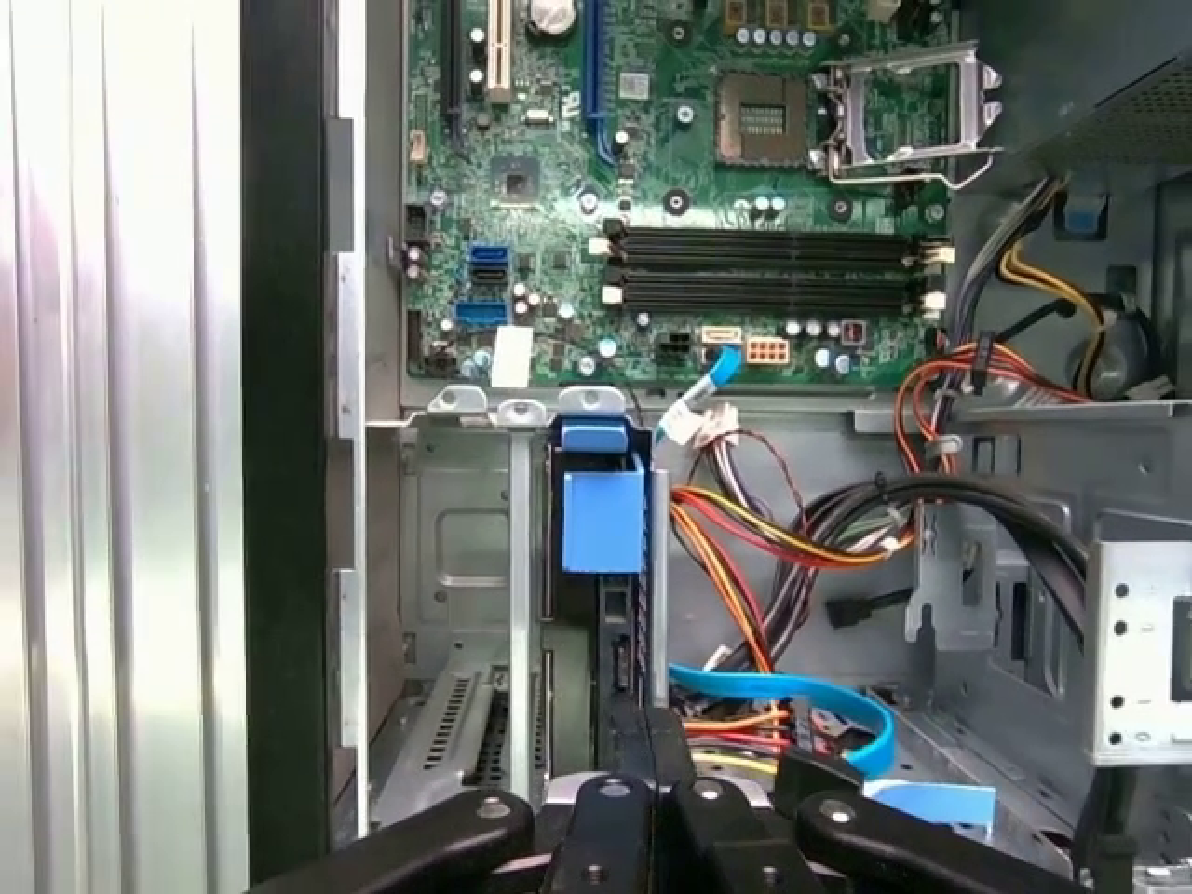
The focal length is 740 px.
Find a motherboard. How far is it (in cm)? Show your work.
Location: (623, 194)
Endpoints: (405, 190), (949, 194)
Apparent size = √((949 − 405)² + (194 − 190)²) = 544 px
True size ≈ 24.4 cm
Depth = focal length × true size / apparent size = 740 × 24.4 / 544 = 33.2 cm
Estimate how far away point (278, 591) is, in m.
0.172
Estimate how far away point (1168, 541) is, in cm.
21.0
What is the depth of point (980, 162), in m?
0.313
